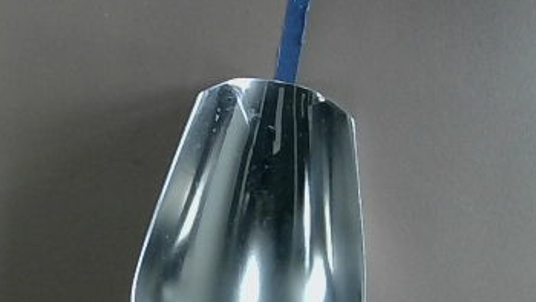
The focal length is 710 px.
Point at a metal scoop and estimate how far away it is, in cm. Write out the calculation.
Location: (247, 301)
Edges: (132, 297), (363, 297)
Size in pixels = 363 - 132 = 231 px
Physical size ≈ 10.0 cm
Depth = focal length * physical size / size in pixels = 710 * 10.0 / 231 = 30.7 cm
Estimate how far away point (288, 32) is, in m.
0.333
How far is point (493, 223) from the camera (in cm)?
32.6
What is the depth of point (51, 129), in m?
0.346
